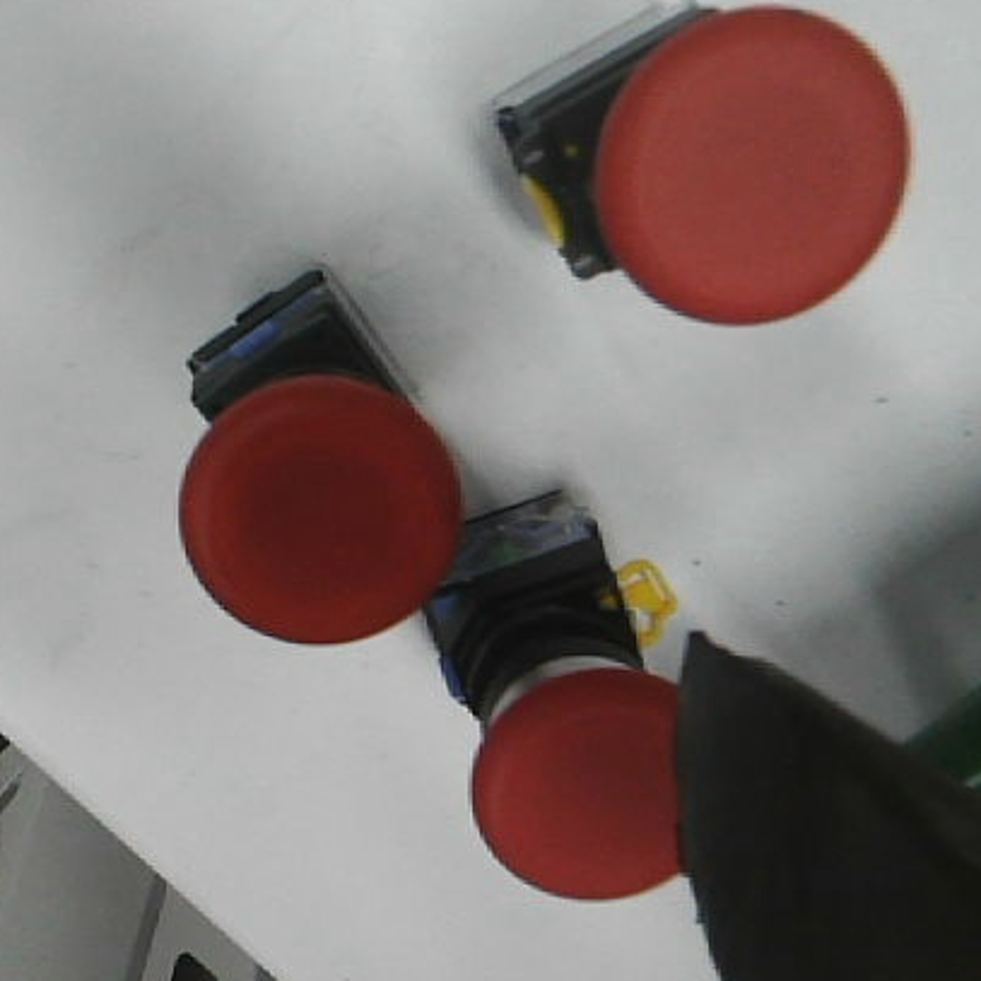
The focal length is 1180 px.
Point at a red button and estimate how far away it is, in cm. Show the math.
Pixel: (755, 138)
Endpoints: (752, 8), (752, 321)
Span in pixels = 321 - 8 = 313 px
Actual span ≈ 3.7 cm
Depth = focal length * actual span / span in pixels = 1180 * 3.7 / 313 = 13.9 cm
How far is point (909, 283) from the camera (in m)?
0.227
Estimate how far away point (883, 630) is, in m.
0.251
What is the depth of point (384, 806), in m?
0.261
